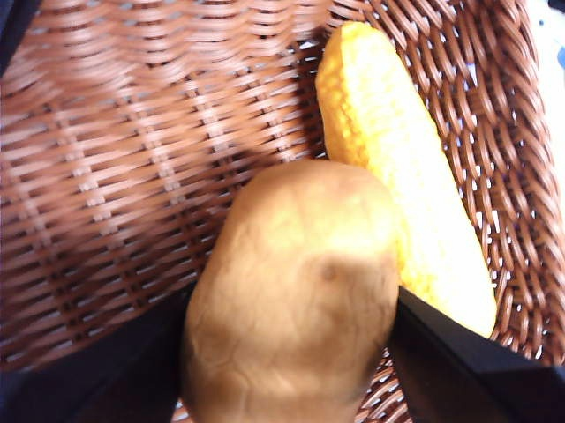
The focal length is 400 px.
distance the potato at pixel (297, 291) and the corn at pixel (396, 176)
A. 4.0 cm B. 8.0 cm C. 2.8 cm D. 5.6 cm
B. 8.0 cm
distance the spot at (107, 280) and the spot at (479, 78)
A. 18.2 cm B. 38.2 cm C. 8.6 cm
A. 18.2 cm
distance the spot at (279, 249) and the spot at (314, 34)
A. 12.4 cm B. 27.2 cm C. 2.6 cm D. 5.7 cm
A. 12.4 cm
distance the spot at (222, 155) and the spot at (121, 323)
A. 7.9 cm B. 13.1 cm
A. 7.9 cm
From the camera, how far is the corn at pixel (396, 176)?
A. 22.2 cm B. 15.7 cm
B. 15.7 cm
